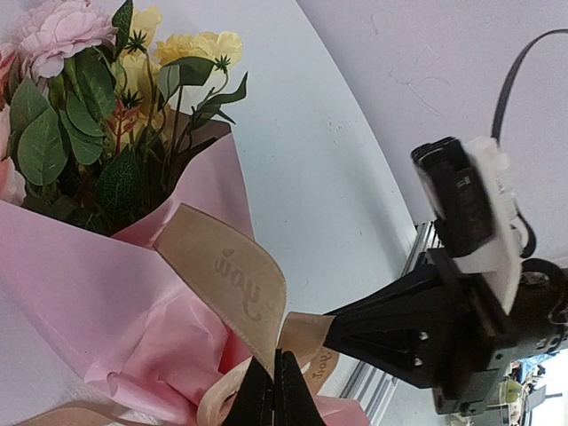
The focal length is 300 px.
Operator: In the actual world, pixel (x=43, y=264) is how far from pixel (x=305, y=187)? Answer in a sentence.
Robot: The real-world distance between pixel (x=43, y=264) and pixel (x=305, y=187) is approximately 0.313 m.
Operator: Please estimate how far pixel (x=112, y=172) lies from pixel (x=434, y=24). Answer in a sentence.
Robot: The straight-line distance between pixel (x=112, y=172) and pixel (x=434, y=24) is 0.599 m.
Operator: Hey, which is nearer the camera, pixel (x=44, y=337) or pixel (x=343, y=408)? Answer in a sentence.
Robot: Of the two, pixel (x=44, y=337) and pixel (x=343, y=408), the one nearest the camera is pixel (x=44, y=337).
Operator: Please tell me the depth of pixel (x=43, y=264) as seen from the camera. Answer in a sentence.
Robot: The depth at pixel (x=43, y=264) is 0.107 m.
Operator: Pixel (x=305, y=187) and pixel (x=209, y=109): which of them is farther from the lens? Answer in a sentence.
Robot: Between pixel (x=305, y=187) and pixel (x=209, y=109), the greater distance from the camera belongs to pixel (x=305, y=187).
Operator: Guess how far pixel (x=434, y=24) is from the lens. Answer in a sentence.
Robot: The range from the camera to pixel (x=434, y=24) is 0.454 m.
